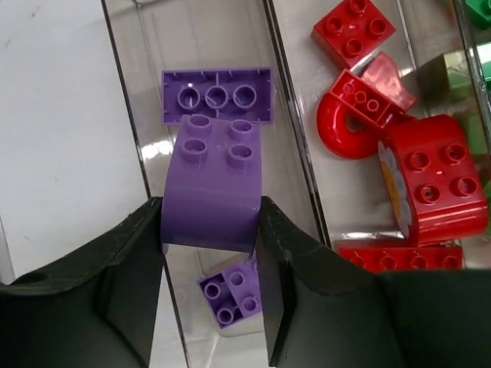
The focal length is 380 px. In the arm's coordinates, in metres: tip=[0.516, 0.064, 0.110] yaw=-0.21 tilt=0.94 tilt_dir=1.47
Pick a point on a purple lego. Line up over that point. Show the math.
Purple lego: at (213, 190)
Spot straight below the gripper: (208, 204)
Offset right in the picture: about 0.007 m
Offset up in the picture: about 0.007 m
Picture right, in the arm's axes = (cos(yaw), sin(yaw)) = (cos(-0.21), sin(-0.21)) = (0.978, -0.208)
Picture up, in the arm's axes = (-sin(yaw), cos(yaw)) = (0.208, 0.978)
Move = offset right * picture right + offset up * picture up = 0.007 * (0.978, -0.208) + 0.007 * (0.208, 0.978) = (0.008, 0.005) m
New position = tip + move = (0.516, 0.064) + (0.008, 0.005) = (0.524, 0.069) m
Distance to move = sqrt(0.008^2 + 0.005^2) = 0.009 m
Lined up before the move (within 0.02 m)? 0.009 < 0.02, so yes
